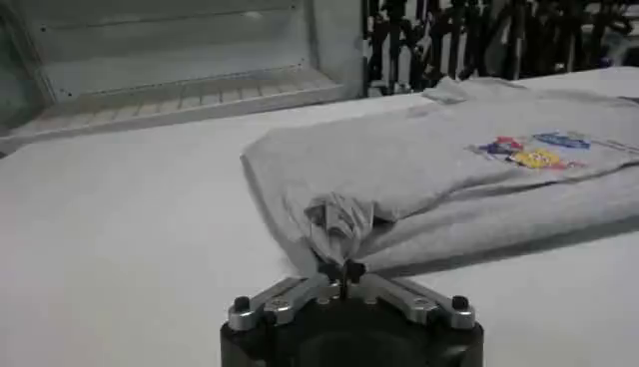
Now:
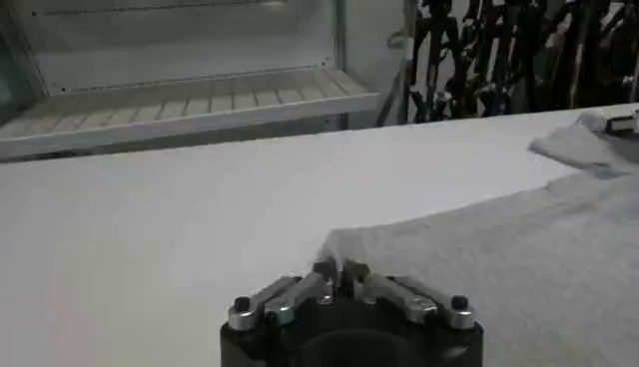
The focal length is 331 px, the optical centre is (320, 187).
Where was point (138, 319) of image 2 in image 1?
[168, 204]
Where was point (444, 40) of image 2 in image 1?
[401, 38]
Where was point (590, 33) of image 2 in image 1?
[528, 29]
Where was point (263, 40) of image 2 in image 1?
[245, 45]
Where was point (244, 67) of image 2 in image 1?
[229, 69]
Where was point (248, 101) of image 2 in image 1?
[233, 96]
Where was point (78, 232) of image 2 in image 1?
[118, 171]
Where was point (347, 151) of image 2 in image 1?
[309, 117]
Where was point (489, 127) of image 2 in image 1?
[418, 98]
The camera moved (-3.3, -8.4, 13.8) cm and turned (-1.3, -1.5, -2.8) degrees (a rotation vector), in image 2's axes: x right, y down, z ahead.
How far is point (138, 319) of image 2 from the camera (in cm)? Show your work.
In image 1: (168, 204)
Lens distortion: small
Corrected for the turn = (168, 204) rotated by (1.3, 1.5, 2.8) degrees = (178, 189)
Parallax in y = 189 - 319 = -130 px
Pixels from centre = 189 - 187 = 2 px
Depth = (focal length * move down - pixels from centre * move ahead) / parallax = (331 * (-8.4) - 2 * 13.8) / (-130) = (-2780.4 - 27.6) / (-130) = -2808 / (-130) = 21.6 cm
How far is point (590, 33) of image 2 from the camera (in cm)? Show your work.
In image 1: (528, 29)
Lens distortion: small
Corrected for the turn = (528, 29) rotated by (1.3, 1.5, 2.8) degrees = (551, 28)
Parallax in x = 551 - 590 = -39 px
Pixels from centre = 551 - 320 = 231 px
Depth = (focal length * move right - pixels from centre * move ahead) / parallax = (331 * (-3.3) - 231 * 13.8) / (-39) = (-1092.3 - 3187.8) / (-39) = -4280.1 / (-39) = 109.7 cm
